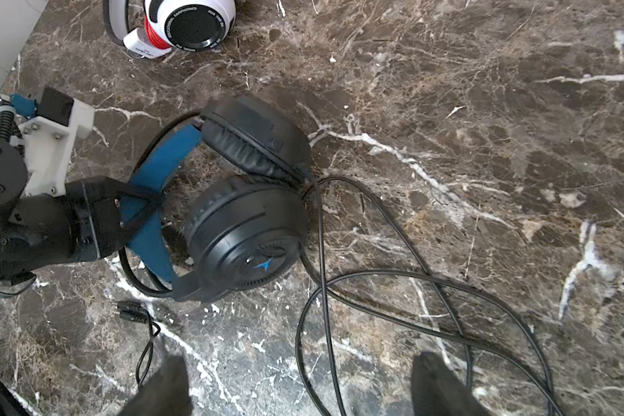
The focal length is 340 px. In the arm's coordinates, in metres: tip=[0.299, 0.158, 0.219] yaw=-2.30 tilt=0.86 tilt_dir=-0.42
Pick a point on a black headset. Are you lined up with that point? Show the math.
Black headset: at (242, 239)
Where the gripper would land if lowered vertically: (384, 327)
Gap right in the picture ≈ -0.085 m
Gap up in the picture ≈ 0.059 m
Picture right, in the arm's axes = (cos(yaw), sin(yaw)) = (cos(-2.30), sin(-2.30)) = (-0.666, -0.746)
Picture up, in the arm's axes = (-sin(yaw), cos(yaw)) = (0.746, -0.666)
Move = gap right × picture right + gap up × picture up = -0.085 × (-0.666, -0.746) + 0.059 × (0.746, -0.666) = (0.101, 0.024) m
New position = tip + move = (0.299, 0.158) + (0.101, 0.024) = (0.400, 0.182) m
Distance to move = √(0.101² + 0.024²) = 0.104 m
Lined up (within 0.02 m)? 0.104 ≥ 0.02, so no
